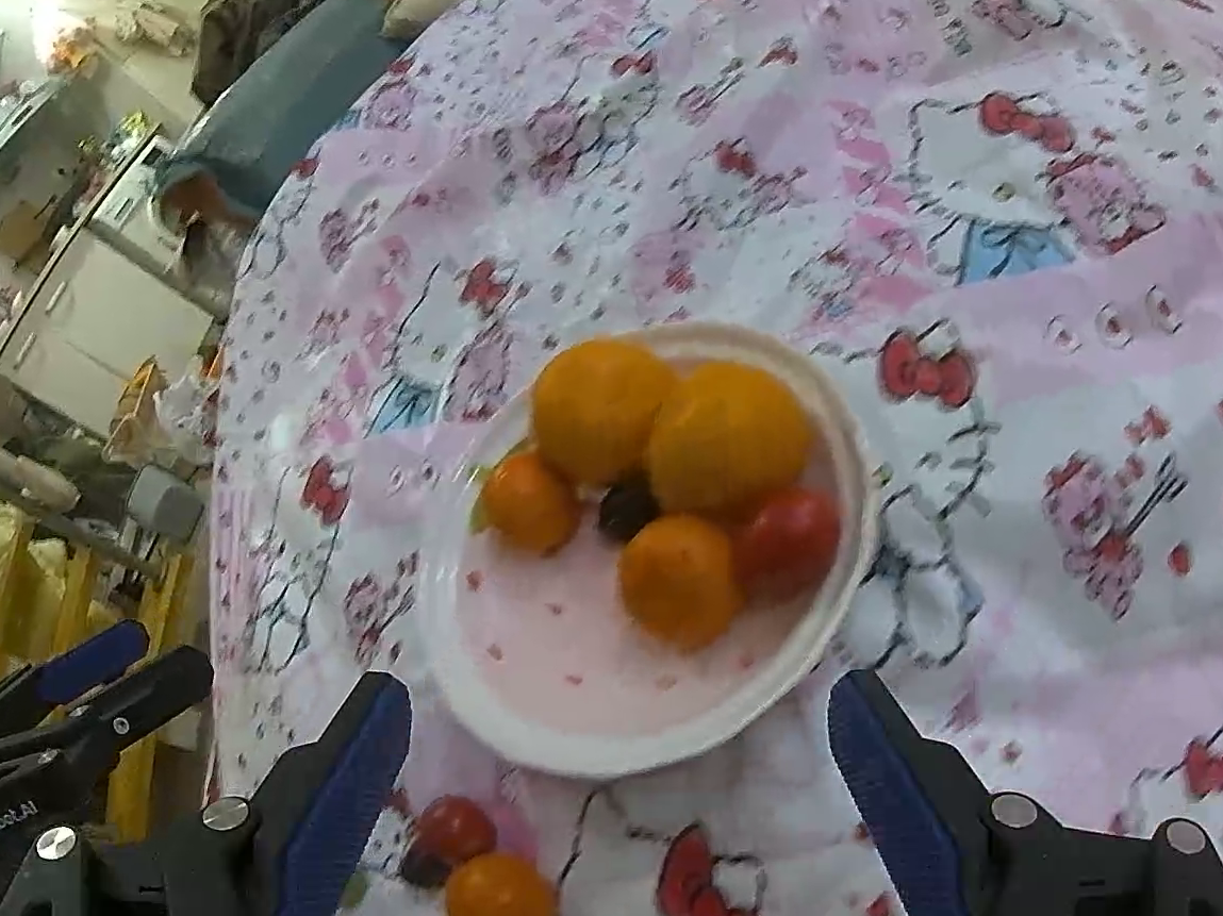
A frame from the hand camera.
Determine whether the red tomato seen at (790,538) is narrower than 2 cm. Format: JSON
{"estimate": false}
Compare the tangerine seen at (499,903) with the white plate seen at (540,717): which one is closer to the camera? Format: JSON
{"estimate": "tangerine"}
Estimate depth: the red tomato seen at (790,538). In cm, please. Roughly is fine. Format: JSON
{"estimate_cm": 21}
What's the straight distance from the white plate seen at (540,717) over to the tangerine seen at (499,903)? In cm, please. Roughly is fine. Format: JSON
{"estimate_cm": 7}
